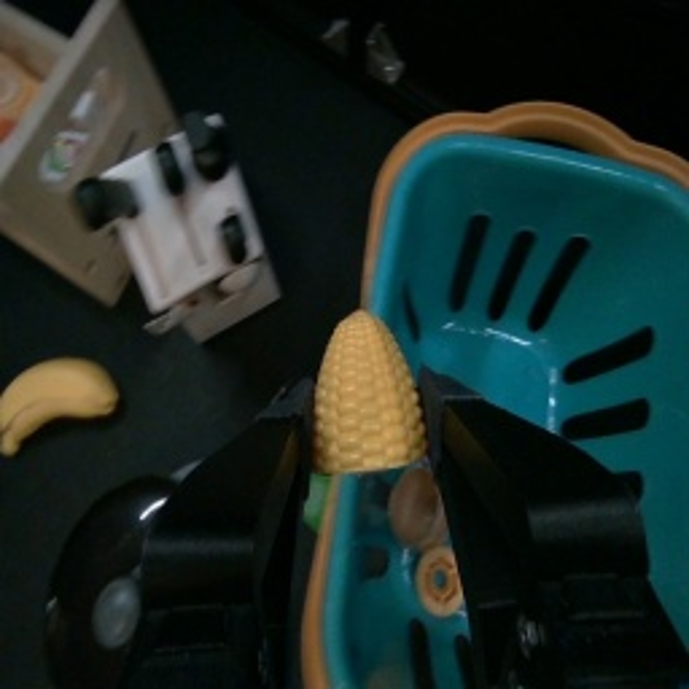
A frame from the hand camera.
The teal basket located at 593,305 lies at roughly 0.285 m from the camera.
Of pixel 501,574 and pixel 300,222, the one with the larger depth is pixel 300,222.
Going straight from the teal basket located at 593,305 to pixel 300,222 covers 0.235 m.
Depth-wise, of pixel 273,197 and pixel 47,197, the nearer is pixel 47,197.
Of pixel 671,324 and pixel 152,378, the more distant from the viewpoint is pixel 152,378.
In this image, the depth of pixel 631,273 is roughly 0.256 m.
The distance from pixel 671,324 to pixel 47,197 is 0.394 m.
